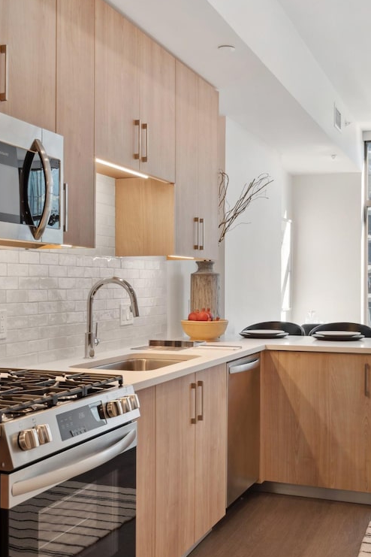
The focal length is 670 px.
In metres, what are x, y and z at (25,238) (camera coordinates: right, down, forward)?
(-0.51, -0.13, 2.15)

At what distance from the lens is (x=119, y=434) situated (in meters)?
2.12

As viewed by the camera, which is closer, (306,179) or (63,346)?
(63,346)

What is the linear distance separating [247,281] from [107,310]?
2.46 m

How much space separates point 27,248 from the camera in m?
2.59

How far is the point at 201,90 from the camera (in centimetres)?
385

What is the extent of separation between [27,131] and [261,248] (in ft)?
13.7

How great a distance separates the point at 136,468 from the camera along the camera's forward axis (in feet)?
7.52

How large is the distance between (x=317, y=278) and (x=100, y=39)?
5533mm

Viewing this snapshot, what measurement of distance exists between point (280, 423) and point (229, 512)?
23.6 inches

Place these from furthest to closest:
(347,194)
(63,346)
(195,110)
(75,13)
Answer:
(347,194) > (195,110) > (63,346) > (75,13)

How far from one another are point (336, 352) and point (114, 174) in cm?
157

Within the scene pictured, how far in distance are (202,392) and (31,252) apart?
0.97 metres

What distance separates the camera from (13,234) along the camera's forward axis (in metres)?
2.09

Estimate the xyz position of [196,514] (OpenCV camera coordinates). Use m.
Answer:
(0.05, 1.04, 2.91)

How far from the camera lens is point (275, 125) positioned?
5.41 metres

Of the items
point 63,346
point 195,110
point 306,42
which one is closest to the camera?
point 63,346

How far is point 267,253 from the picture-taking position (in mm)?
6358

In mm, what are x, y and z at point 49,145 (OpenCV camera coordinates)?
(-466, -454, 2292)

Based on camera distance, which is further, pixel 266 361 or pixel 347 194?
pixel 347 194

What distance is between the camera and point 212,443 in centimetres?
312

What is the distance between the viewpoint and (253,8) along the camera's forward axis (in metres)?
3.70
